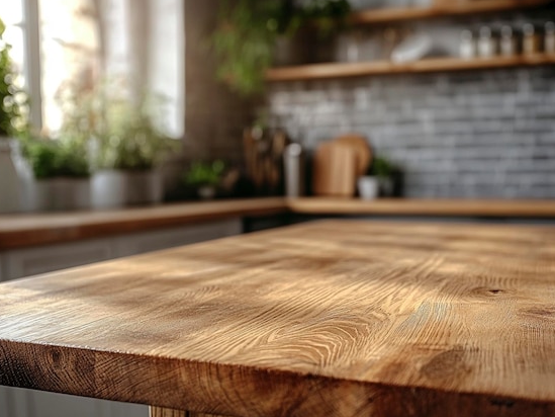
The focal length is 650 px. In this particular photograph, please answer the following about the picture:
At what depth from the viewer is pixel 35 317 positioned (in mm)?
837

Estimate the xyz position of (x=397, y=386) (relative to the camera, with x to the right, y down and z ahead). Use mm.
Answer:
(105, 154, 563)

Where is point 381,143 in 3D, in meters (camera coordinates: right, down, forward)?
(0.67, -0.42, 4.16)

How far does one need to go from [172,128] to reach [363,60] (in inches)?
52.0

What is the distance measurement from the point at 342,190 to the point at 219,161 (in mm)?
812

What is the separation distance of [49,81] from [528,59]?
251 cm

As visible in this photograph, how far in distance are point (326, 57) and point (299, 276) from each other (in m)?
3.40

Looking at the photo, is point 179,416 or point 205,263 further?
point 205,263

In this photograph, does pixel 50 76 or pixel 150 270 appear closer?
pixel 150 270

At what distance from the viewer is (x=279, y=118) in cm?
445

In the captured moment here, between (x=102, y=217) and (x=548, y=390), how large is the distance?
213 cm

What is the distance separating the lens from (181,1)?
385cm

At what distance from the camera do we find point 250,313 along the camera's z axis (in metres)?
0.85

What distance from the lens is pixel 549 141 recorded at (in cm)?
375

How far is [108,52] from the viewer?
11.8ft

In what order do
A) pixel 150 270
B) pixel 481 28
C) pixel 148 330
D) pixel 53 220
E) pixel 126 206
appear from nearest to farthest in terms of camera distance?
pixel 148 330, pixel 150 270, pixel 53 220, pixel 126 206, pixel 481 28

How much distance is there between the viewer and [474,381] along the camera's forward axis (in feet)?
1.85

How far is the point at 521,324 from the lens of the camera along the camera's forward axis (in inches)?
30.1

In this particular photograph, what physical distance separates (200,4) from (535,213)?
2333 millimetres

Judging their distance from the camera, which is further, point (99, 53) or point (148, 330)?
point (99, 53)

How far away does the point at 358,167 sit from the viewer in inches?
162

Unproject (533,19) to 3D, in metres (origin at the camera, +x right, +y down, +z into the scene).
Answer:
(1.48, -1.09, 3.74)

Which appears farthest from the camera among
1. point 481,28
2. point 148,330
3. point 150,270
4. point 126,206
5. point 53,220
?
point 481,28
